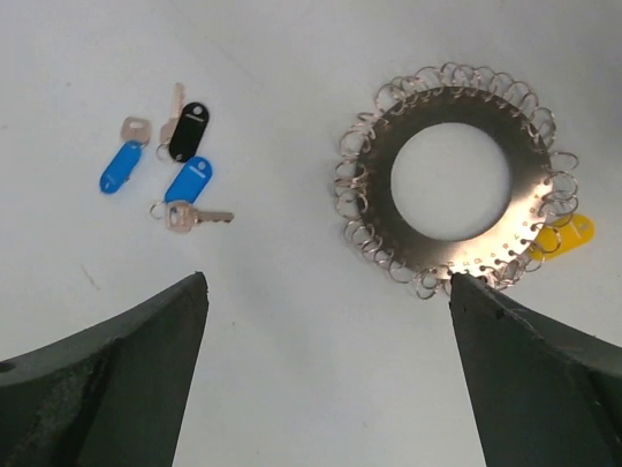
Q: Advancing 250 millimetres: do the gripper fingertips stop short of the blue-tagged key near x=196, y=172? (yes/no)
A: no
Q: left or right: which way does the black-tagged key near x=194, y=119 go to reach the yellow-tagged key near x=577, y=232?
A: right
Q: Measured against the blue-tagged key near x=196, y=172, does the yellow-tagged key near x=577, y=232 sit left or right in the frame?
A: right
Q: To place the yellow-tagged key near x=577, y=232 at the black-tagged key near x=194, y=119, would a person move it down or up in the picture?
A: up
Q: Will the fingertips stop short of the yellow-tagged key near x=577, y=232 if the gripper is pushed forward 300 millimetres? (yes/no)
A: no
